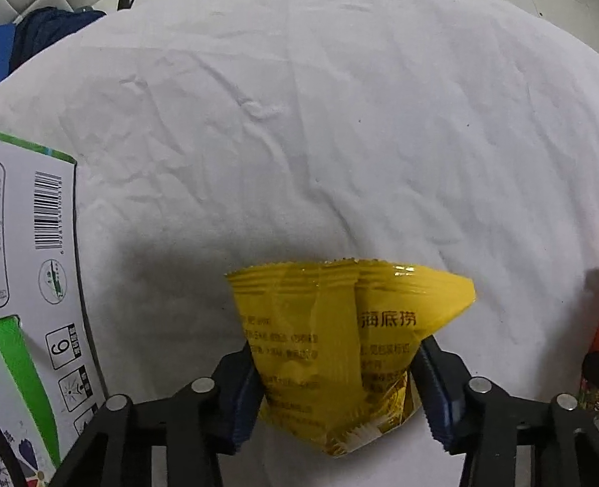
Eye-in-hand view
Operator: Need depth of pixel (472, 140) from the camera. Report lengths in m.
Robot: 0.105
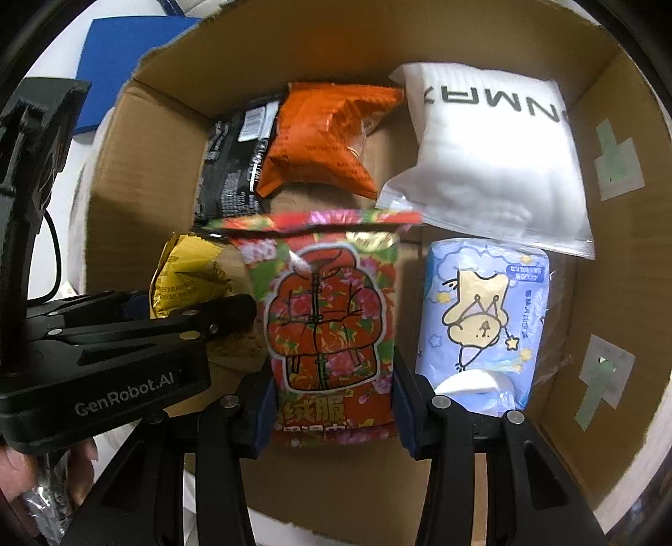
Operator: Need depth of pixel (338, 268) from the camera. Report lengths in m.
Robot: 0.082
